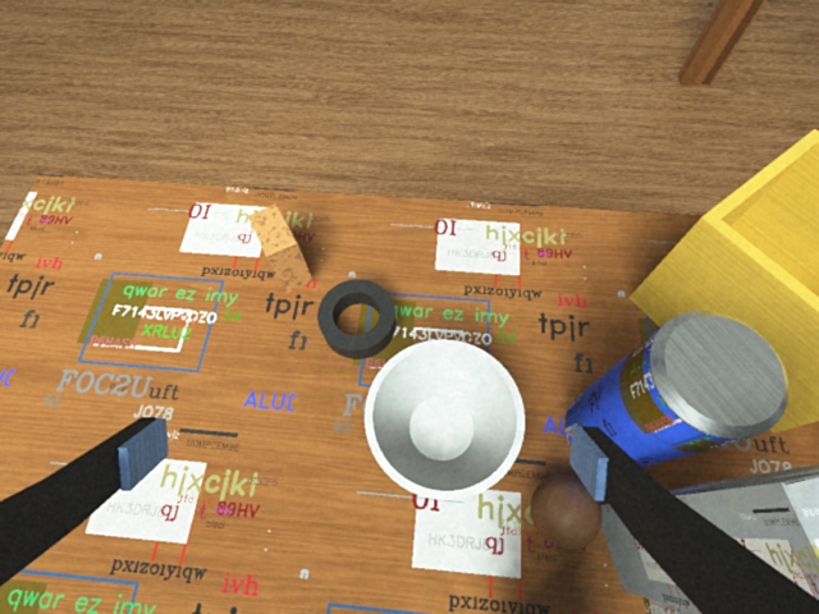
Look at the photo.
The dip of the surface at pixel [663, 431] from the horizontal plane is 90 degrees.
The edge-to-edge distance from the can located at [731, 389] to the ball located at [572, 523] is 1.5 cm.
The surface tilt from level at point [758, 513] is 90 degrees.
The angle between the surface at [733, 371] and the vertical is 90 degrees.
